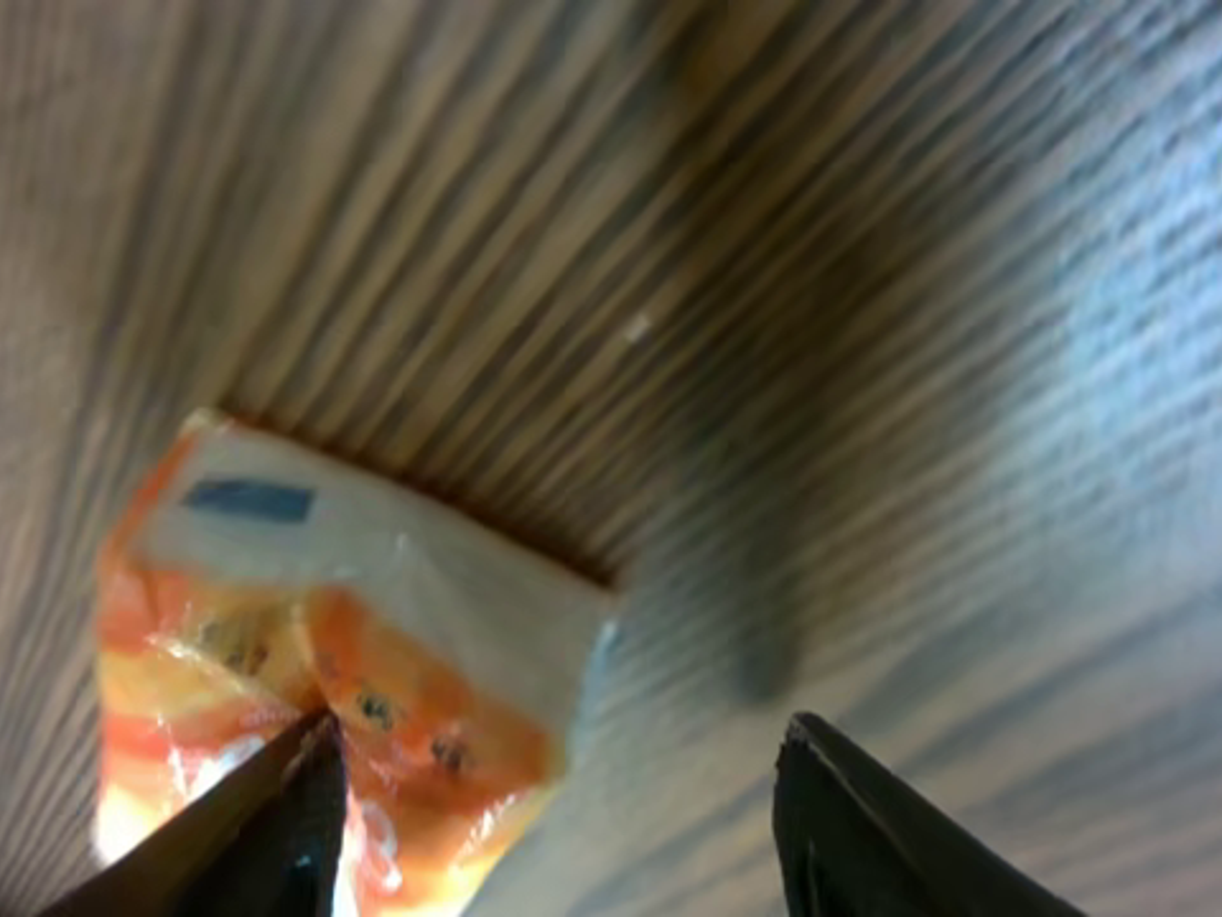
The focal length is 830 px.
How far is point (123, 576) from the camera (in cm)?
8.0
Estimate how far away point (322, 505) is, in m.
0.09
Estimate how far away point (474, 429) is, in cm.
8.7
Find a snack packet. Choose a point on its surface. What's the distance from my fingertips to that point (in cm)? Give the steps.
Where the fingertips would meet: pixel (556, 758), depth: about 9.5 cm
Snack packet: pixel (306, 594), depth: about 8.2 cm
Ahead = object depth - fingertip depth = 8.2 - 9.5 = -1.3 cm
Right of the fingertips: about -2.5 cm
Down from the fingertips: about -2.1 cm
Total distance = sqrt(ahead^2 + right^2 + down^2) = sqrt((-1.3)^2 + (-2.5)^2 + (-2.1)^2) = 3.5 cm
